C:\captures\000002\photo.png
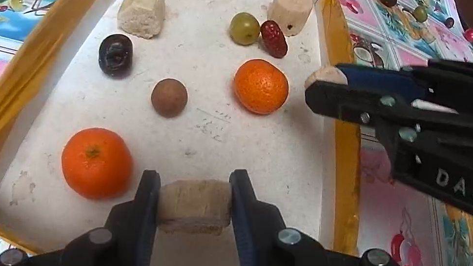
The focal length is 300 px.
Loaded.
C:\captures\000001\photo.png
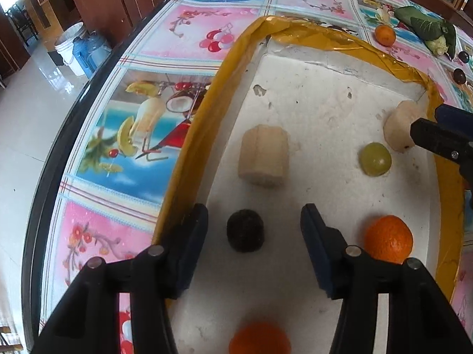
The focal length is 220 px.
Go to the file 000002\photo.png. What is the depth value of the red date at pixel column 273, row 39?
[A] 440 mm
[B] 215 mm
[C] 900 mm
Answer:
B
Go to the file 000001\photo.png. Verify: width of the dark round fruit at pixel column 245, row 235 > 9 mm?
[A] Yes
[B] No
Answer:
A
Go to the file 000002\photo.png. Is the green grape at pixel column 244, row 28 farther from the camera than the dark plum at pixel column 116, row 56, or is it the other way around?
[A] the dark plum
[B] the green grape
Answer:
B
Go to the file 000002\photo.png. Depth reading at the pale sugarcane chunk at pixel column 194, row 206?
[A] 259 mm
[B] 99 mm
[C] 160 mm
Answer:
B
